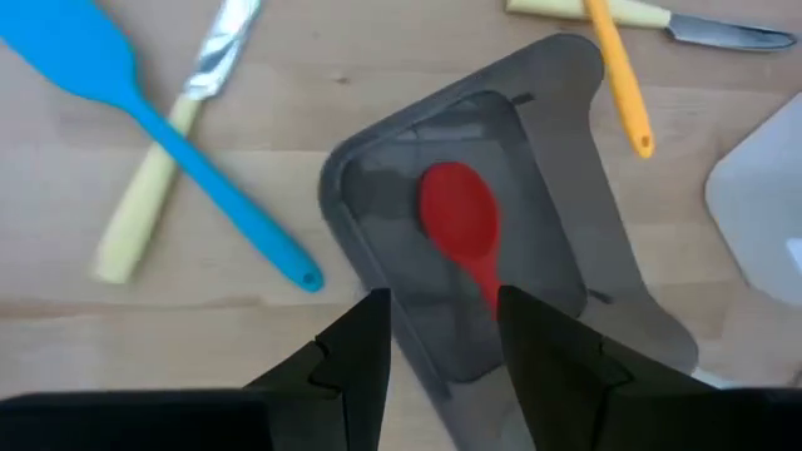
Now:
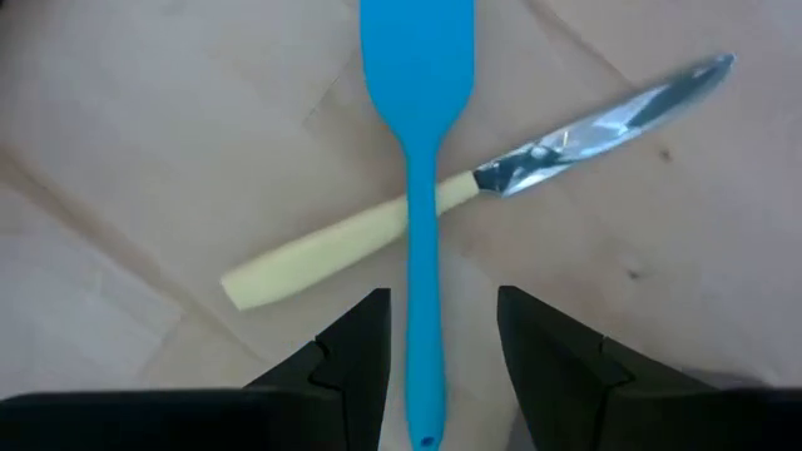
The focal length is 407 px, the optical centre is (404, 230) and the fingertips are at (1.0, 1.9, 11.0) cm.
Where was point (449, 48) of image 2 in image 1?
[78, 26]
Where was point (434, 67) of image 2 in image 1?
[80, 44]
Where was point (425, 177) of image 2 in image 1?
[154, 120]
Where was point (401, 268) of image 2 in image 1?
[199, 186]
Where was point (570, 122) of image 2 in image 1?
[211, 22]
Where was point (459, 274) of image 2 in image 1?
[238, 163]
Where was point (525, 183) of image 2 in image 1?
[221, 75]
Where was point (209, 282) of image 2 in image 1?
[87, 282]
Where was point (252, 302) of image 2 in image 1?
[123, 271]
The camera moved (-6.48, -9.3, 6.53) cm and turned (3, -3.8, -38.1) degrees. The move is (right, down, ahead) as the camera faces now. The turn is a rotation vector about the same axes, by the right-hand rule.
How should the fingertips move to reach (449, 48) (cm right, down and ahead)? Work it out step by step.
In image 1: (78, 26)
Lens distortion: small
Corrected for the turn = (78, 26) rotated by (-3, 3.8, 38.1) degrees = (300, -80)
Parallax in x = 300 - 449 = -149 px
Pixels from centre = 300 - 404 = -104 px
Depth = (focal length * move right - pixels from centre * move ahead) / parallax = (407 * (-6.48) - (-104) * 6.53) / (-149) = (-2637.36 - (-679.12)) / (-149) = -1958.24 / (-149) = 13.1 cm
Right of the camera = (x - centre x) * depth / focal length = (449 - 404) * 13.1 / 407 = 1.4 cm
Down from the camera = (y - centre y) * depth / focal length = (48 - 230) * 13.1 / 407 = -5.9 cm
Offset = (right, down, depth) - fingertips = (1.4, -5.9, 13.1) - (1.0, 1.9, 11.0) = (0.4, -7.8, 2.1) cm
Between the fingers? no
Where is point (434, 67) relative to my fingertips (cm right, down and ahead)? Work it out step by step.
In image 1: (80, 44)
Lens distortion: small
Corrected for the turn = (80, 44) rotated by (-3, 3.8, 38.1) degrees = (291, -66)
Parallax in x = 291 - 434 = -143 px
Pixels from centre = 291 - 404 = -113 px
Depth = (focal length * move right - pixels from centre * move ahead) / parallax = (407 * (-6.48) - (-113) * 6.53) / (-143) = (-2637.36 - (-737.89)) / (-143) = -1899.47 / (-143) = 13.3 cm
Right of the camera = (x - centre x) * depth / focal length = (434 - 404) * 13.3 / 407 = 1.0 cm
Down from the camera = (y - centre y) * depth / focal length = (67 - 230) * 13.3 / 407 = -5.3 cm
Offset = (right, down, depth) - fingertips = (1.0, -5.3, 13.3) - (1.0, 1.9, 11.0) = (0.0, -7.2, 2.3) cm
Between the fingers? no
